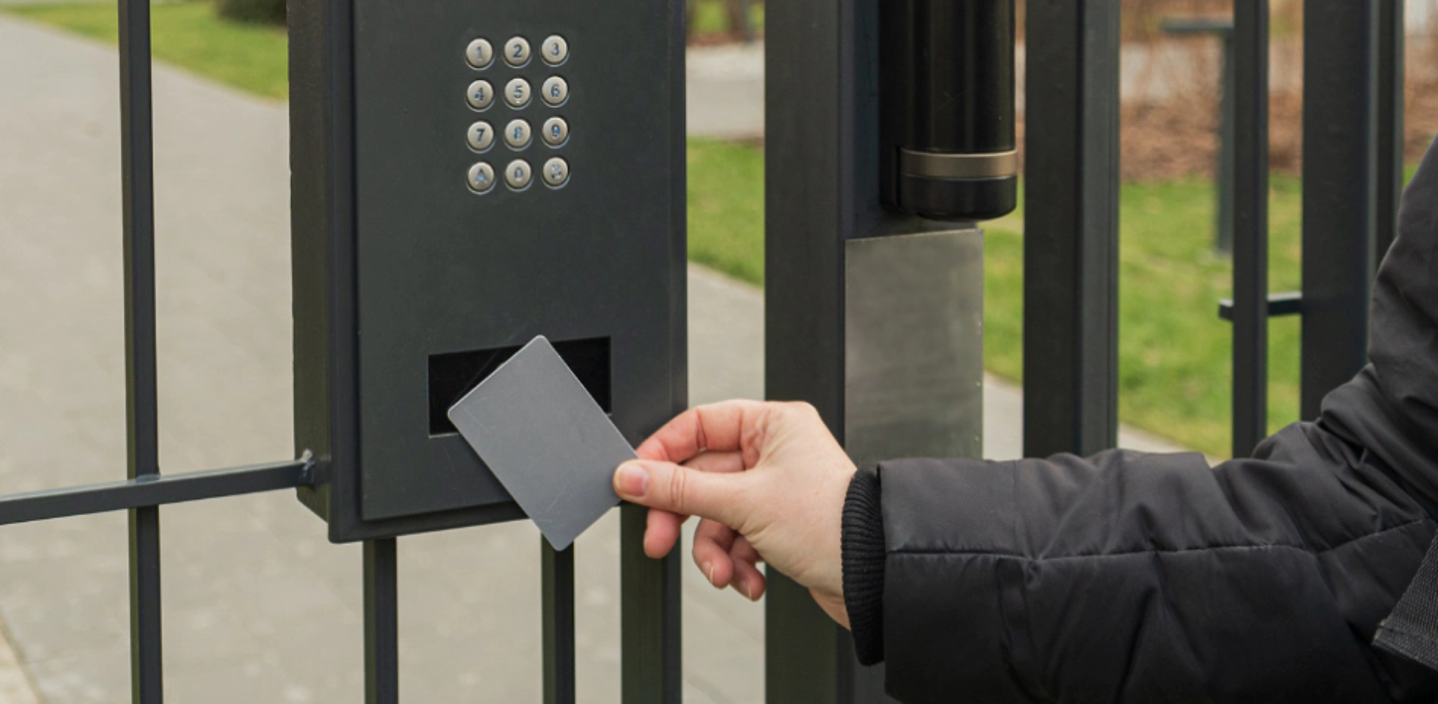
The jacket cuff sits 122 centimeters from the camera.
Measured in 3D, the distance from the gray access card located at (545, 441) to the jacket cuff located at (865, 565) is 16 centimeters.
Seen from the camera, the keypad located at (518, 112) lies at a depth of 119 centimeters.
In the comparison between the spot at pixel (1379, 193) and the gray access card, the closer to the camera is the gray access card.
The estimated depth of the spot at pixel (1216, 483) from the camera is 124 centimeters.
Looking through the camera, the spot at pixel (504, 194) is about 119 centimeters away.
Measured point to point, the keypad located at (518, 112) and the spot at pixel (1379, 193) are 72 centimeters apart.
